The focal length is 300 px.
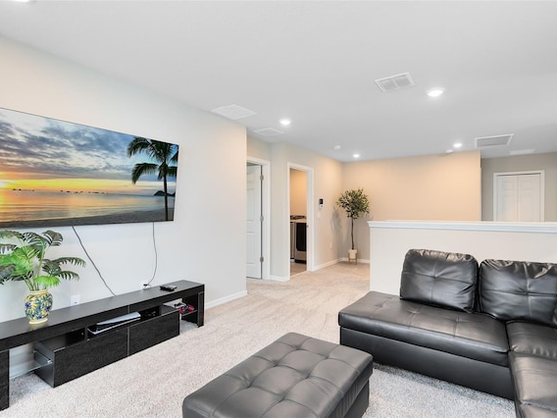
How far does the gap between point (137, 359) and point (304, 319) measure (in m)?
1.70

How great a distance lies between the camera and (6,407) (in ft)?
6.40

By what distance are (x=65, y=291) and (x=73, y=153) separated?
1153mm

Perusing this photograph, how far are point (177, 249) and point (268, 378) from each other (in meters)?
2.29

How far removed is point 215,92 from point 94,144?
4.12 ft

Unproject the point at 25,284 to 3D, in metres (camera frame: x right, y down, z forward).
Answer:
(-1.90, 0.57, 2.36)

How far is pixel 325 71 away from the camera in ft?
8.78

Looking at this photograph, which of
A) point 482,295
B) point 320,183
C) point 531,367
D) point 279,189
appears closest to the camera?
point 531,367

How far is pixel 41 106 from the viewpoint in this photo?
2478 millimetres

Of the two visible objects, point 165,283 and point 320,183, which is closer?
point 165,283

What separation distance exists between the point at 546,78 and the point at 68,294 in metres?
4.62

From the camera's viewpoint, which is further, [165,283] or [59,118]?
[165,283]

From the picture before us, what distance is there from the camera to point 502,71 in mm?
2579

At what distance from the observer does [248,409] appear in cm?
130

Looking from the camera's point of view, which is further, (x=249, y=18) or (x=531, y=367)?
(x=249, y=18)

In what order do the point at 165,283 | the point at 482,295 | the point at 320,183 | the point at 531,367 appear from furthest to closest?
1. the point at 320,183
2. the point at 165,283
3. the point at 482,295
4. the point at 531,367

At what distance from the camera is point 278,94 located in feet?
10.6

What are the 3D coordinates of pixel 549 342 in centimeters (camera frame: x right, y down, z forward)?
(165, 81, 179)

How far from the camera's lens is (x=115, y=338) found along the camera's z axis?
2523mm

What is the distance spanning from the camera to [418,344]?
2078 millimetres

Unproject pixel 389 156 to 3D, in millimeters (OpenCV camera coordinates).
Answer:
(2465, -1161, 6632)

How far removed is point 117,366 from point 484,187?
7.45m

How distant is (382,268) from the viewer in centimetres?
386
